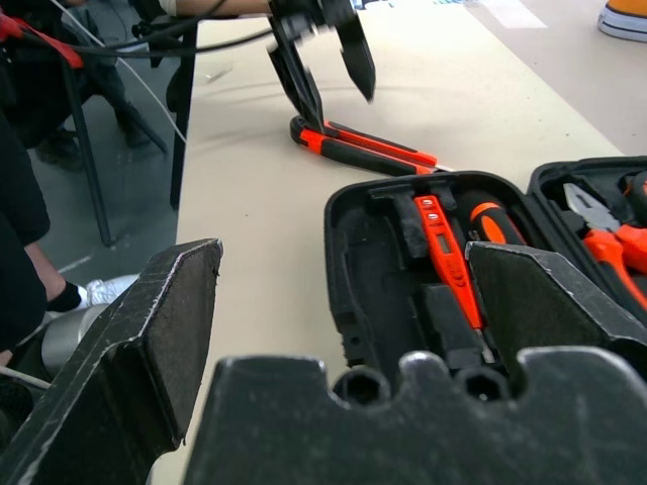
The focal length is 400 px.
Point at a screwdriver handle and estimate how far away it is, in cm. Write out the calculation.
Pixel: (632, 237)
Edge pixels: (630, 226), (630, 267)
Apparent size = 267 - 226 = 41 px
Physical size ≈ 2.6 cm
Depth = focal length × physical size / apparent size = 400 × 2.6 / 41 = 25.4 cm
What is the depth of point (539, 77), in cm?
45.4
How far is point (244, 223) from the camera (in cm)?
30.5
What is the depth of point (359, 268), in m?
0.264
